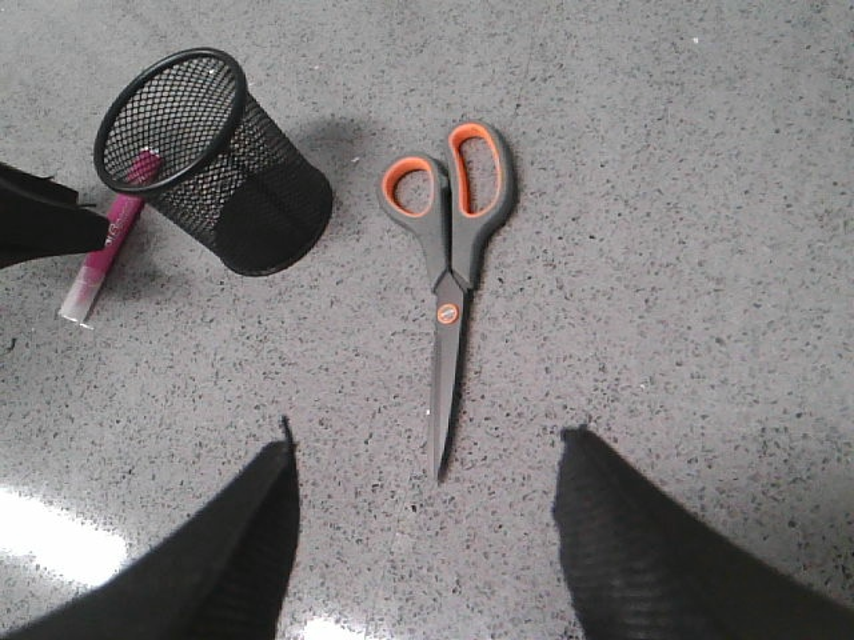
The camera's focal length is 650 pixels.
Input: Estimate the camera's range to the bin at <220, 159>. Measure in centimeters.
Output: Around 31 cm.
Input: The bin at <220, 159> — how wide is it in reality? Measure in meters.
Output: That'd be about 0.08 m.
